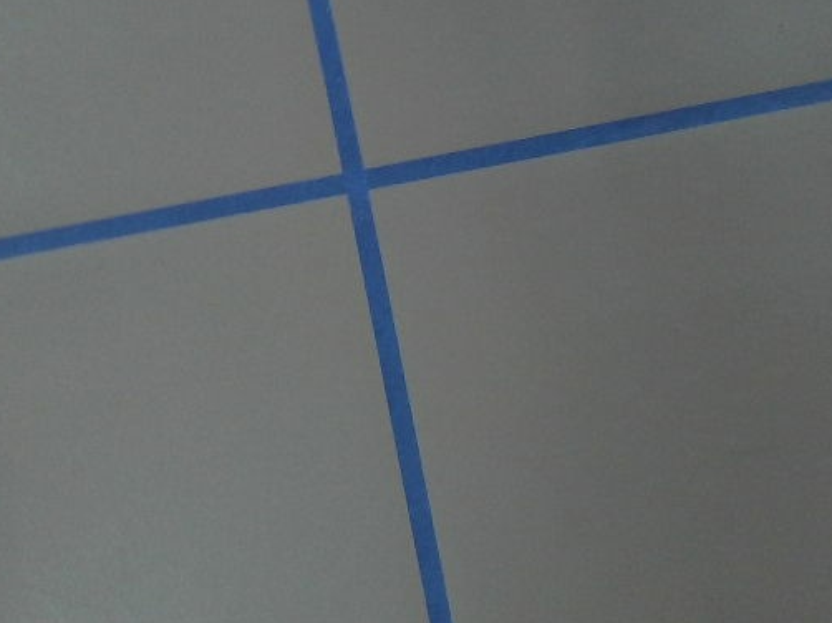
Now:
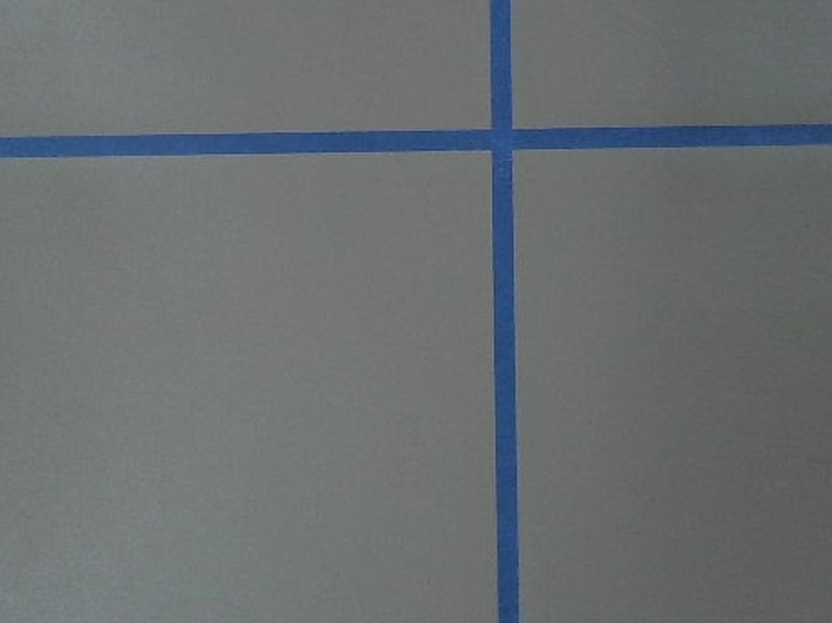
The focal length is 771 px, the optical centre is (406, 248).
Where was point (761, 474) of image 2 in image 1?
[683, 481]
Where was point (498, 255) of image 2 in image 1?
[372, 302]
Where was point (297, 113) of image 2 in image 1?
[140, 191]
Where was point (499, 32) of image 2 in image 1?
[333, 72]
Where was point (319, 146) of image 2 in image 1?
[168, 221]
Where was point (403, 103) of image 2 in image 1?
[247, 162]
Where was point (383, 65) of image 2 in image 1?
[220, 126]
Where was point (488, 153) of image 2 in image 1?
[343, 197]
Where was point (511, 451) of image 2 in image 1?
[421, 503]
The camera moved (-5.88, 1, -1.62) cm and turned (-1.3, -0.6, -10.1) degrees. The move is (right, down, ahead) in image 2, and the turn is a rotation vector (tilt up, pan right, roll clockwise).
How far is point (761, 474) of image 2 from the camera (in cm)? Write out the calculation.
Same point in image 1: (683, 481)
Lens distortion: small
With the camera's turn undone = (683, 481) rotated by (1.3, 0.6, 10.1) degrees = (647, 508)
Disparity in x = 647 − 761 = -114 px
Pixels from centre = 647 − 406 = 241 px
Depth = (focal length × move right − pixels from centre × move ahead) ÷ disparity = (771 × (-5.88) − 241 × (-1.62)) ÷ (-114) = (-4533.48 − (-390.42)) ÷ (-114) = -4143.06 ÷ (-114) = 36.3 cm
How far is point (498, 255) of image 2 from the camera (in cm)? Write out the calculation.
Same point in image 1: (372, 302)
Lens distortion: small
With the camera's turn undone = (372, 302) rotated by (1.3, 0.6, 10.1) degrees = (373, 278)
Disparity in x = 373 − 498 = -125 px
Pixels from centre = 373 − 406 = -33 px
Depth = (focal length × move right − pixels from centre × move ahead) ÷ disparity = (771 × (-5.88) − (-33) × (-1.62)) ÷ (-125) = (-4533.48 − 53.46) ÷ (-125) = -4586.94 ÷ (-125) = 36.7 cm
